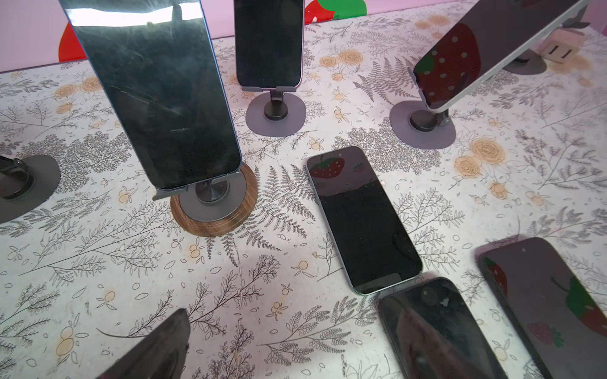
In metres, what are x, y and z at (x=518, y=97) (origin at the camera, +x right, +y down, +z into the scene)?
(0.324, -0.138, 0.308)

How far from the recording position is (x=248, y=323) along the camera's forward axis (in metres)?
0.18

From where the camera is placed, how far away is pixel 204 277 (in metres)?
0.20

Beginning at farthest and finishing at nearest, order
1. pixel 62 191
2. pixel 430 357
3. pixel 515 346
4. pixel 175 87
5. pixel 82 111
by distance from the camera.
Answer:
pixel 82 111 > pixel 62 191 > pixel 515 346 > pixel 175 87 > pixel 430 357

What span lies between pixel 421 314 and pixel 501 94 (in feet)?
1.09

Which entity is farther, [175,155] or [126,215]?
[126,215]

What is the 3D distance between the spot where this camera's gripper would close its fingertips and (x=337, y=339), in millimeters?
108

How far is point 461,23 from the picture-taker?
211 millimetres

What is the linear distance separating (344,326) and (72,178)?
33.6 cm

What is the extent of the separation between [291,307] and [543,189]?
304mm

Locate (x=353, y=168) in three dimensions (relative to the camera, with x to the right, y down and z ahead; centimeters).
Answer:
(6.7, -3.2, 24.1)

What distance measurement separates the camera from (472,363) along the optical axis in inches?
6.37

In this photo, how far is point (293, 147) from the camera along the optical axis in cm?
26.9

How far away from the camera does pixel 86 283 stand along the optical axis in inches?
7.79

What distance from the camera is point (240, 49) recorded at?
0.726 ft

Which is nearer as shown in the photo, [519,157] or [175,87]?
[175,87]

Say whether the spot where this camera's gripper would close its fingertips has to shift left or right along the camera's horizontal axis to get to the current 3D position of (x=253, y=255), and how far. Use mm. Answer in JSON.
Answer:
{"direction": "left", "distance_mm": 40}

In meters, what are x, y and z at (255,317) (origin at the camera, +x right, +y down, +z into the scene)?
(-0.034, 0.096, 0.184)

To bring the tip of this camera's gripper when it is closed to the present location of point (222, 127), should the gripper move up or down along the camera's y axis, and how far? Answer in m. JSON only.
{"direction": "up", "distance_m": 0.102}

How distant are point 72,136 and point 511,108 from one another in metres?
0.60

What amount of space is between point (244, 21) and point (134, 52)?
0.13 meters

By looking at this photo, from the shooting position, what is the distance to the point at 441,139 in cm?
27.3

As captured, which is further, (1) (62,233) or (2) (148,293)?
(1) (62,233)

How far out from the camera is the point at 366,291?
0.610ft

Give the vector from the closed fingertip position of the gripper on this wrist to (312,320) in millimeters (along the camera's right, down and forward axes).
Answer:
(16, 47, 89)

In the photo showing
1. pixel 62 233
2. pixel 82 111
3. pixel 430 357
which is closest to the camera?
pixel 430 357

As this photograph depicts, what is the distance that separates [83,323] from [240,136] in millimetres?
230
